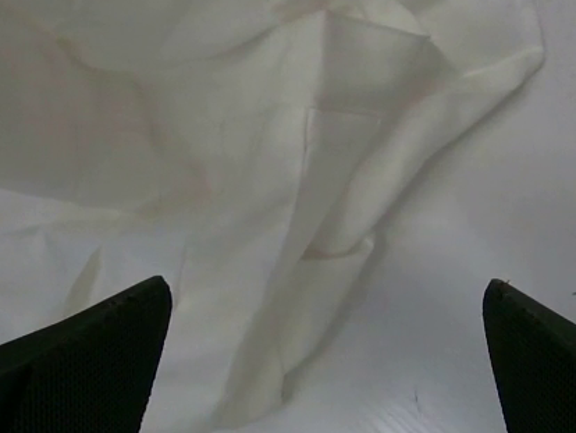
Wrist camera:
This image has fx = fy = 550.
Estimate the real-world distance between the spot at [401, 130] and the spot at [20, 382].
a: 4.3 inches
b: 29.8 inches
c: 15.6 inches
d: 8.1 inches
d
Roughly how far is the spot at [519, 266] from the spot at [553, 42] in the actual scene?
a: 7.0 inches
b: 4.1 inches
b
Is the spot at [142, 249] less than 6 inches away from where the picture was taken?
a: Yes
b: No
b
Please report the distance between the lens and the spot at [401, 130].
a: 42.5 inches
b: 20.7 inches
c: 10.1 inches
c
